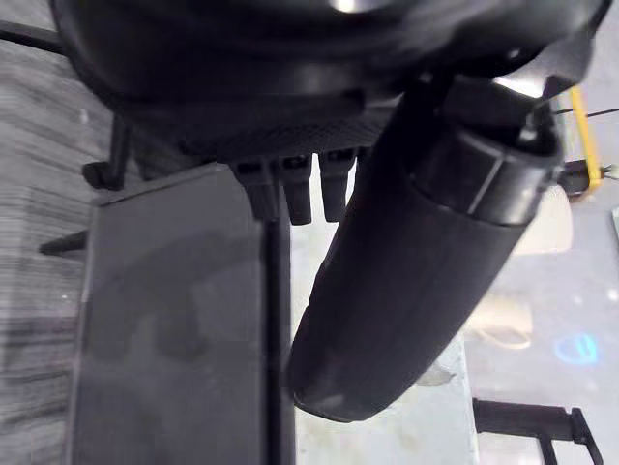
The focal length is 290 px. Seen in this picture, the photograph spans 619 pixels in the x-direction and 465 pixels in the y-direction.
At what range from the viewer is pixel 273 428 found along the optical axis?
260 millimetres

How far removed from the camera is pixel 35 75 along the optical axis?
677 mm

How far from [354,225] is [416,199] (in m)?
0.013

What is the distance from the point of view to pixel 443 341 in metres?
0.061

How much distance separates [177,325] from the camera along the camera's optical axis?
33.8cm

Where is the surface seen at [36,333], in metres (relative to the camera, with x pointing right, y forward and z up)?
(-0.647, 0.650, -0.197)

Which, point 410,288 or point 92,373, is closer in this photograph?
point 410,288

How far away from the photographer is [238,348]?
0.297 metres

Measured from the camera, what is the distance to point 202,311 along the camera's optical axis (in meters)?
0.327

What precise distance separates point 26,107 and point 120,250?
565 mm

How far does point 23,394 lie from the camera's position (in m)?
0.614

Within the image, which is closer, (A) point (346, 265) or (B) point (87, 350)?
(A) point (346, 265)

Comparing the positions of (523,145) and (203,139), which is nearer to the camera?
(523,145)

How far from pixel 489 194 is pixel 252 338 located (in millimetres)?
285

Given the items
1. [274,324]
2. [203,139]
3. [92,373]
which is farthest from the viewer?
[92,373]

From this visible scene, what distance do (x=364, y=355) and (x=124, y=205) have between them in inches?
19.78

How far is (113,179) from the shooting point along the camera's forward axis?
2.453 feet

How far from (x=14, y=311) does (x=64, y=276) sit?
0.394 feet

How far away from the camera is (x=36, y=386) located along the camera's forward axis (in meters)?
0.639

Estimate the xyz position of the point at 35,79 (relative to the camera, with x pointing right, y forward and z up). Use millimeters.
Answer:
(-687, 677, 394)

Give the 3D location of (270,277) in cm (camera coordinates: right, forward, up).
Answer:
(-5.6, 30.2, -3.3)

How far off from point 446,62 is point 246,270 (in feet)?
0.969

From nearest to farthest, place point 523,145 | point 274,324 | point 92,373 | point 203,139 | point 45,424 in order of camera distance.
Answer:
point 523,145 < point 203,139 < point 274,324 < point 92,373 < point 45,424
